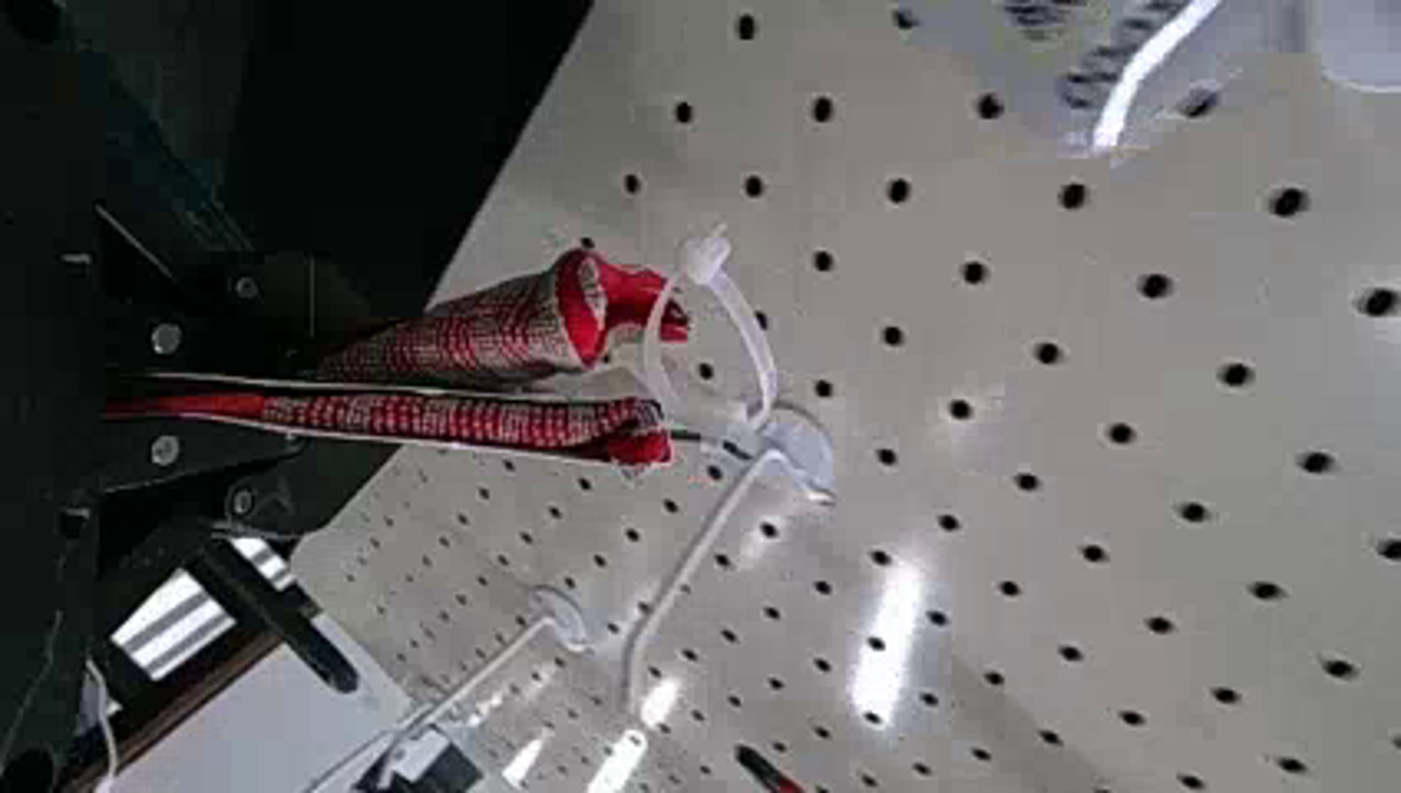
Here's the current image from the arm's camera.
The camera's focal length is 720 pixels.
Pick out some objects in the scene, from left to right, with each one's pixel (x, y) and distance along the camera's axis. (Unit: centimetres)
- white pegboard hook: [791, 441]; 24.2 cm
- clear plastic package: [1095, 77]; 16.0 cm

